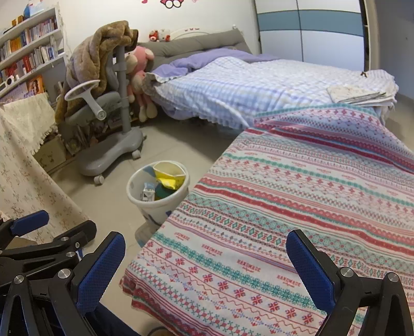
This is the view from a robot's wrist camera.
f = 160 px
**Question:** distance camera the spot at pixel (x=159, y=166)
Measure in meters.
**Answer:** 0.54 m

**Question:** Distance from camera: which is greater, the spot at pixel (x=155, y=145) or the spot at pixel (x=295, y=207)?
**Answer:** the spot at pixel (x=155, y=145)

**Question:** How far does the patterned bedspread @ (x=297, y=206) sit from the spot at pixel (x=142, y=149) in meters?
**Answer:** 1.28 m

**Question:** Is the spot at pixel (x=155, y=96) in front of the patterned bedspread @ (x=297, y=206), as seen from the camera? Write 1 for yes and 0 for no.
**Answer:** 0

